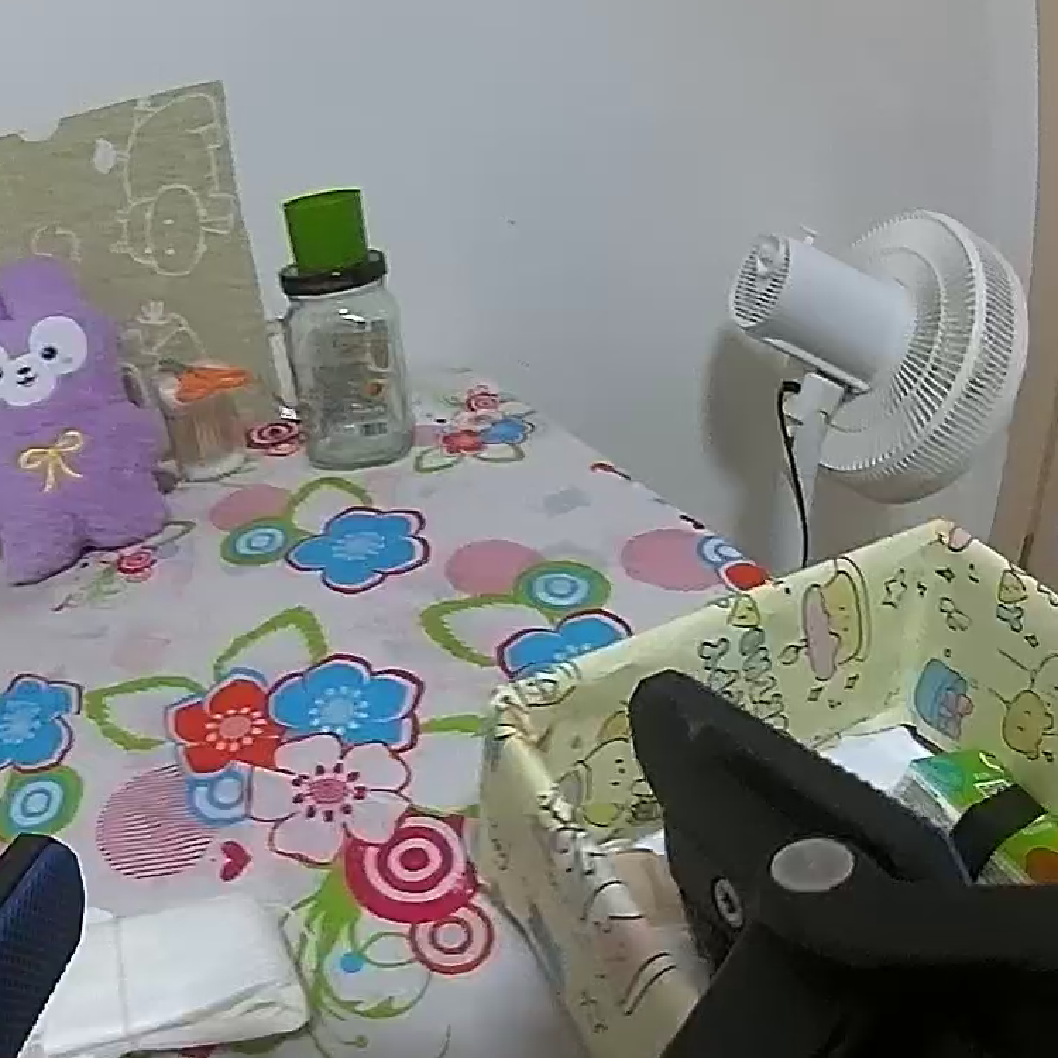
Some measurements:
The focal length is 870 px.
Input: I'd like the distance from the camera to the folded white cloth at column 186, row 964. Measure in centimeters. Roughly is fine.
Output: Maybe 25 centimeters.
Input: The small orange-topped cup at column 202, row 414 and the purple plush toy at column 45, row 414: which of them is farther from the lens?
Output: The small orange-topped cup is more distant.
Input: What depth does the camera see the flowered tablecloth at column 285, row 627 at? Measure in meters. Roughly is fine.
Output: Roughly 0.45 meters from the viewpoint.
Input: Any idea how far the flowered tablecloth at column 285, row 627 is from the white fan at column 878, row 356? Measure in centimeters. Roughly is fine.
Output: roughly 58 centimeters
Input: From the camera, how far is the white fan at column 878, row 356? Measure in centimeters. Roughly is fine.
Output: It's about 69 centimeters away.
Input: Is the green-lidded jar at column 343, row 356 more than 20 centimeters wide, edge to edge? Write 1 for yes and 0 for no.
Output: 0
